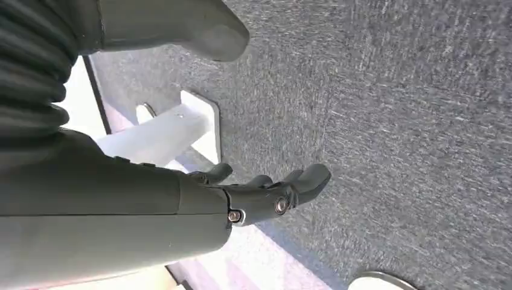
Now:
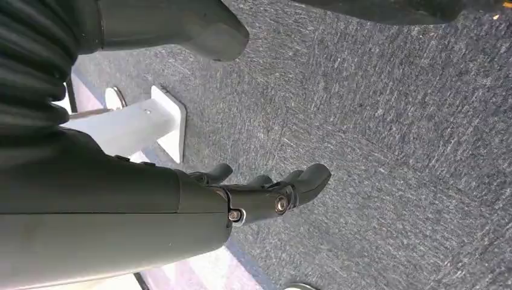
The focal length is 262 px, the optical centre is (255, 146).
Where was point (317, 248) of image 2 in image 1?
[387, 227]
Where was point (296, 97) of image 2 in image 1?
[339, 61]
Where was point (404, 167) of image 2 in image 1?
[491, 107]
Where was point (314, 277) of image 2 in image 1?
[387, 262]
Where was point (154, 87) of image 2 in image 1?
[183, 92]
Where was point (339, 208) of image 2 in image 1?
[408, 176]
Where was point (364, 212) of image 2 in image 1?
[443, 174]
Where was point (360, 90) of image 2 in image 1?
[419, 31]
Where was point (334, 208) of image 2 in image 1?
[403, 177]
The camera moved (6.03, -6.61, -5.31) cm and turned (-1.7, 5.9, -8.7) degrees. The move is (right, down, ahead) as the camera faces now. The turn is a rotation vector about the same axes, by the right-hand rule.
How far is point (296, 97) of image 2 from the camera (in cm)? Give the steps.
Same point in image 1: (339, 61)
Lens distortion: small
Corrected for the turn = (339, 61) rotated by (1.7, -5.9, 8.7) degrees = (323, 66)
Disparity in y = 66 − 97 = -31 px
Pixels from centre = 66 − 146 = -80 px
Depth = (focal length × move down − pixels from centre × move ahead) ÷ disparity = (262 × (-6.61) − (-80) × (-5.31)) ÷ (-31) = (-1731.82 − 424.8) ÷ (-31) = -2156.62 ÷ (-31) = 69.6 cm
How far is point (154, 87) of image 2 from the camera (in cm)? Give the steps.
Same point in image 1: (183, 92)
Lens distortion: small
Corrected for the turn = (183, 92) rotated by (1.7, -5.9, 8.7) degrees = (163, 69)
Disparity in y = 69 − 87 = -18 px
Pixels from centre = 69 − 146 = -77 px
Depth = (focal length × move down − pixels from centre × move ahead) ÷ disparity = (262 × (-6.61) − (-77) × (-5.31)) ÷ (-18) = (-1731.82 − 408.87) ÷ (-18) = -2140.69 ÷ (-18) = 118.9 cm
